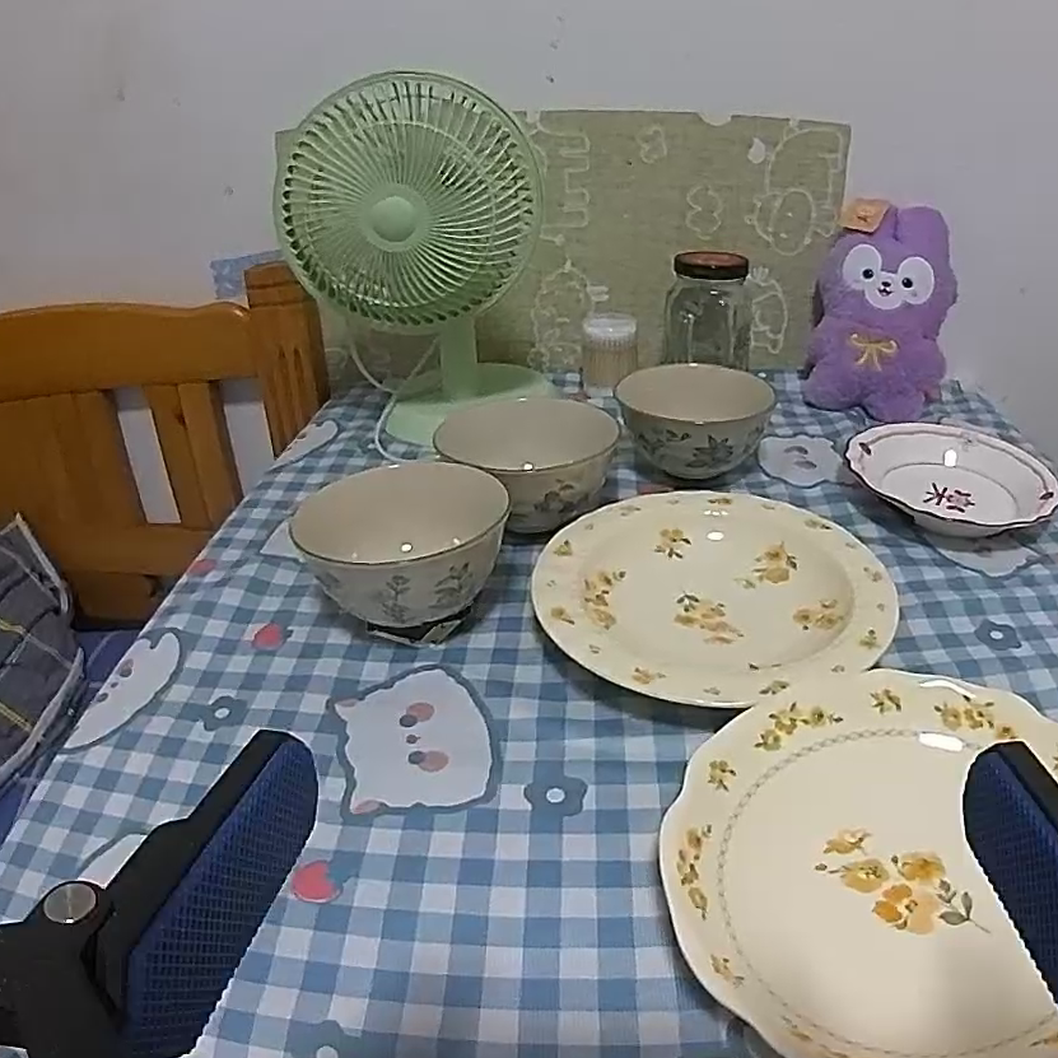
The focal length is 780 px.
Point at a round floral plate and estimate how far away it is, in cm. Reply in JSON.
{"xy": [713, 599], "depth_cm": 46.6}
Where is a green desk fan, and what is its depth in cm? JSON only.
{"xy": [410, 223], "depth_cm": 53.1}
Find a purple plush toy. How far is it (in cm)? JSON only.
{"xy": [877, 310], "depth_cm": 69.8}
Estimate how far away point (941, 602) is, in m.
0.47
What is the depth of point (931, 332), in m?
0.70
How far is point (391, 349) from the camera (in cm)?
81.0
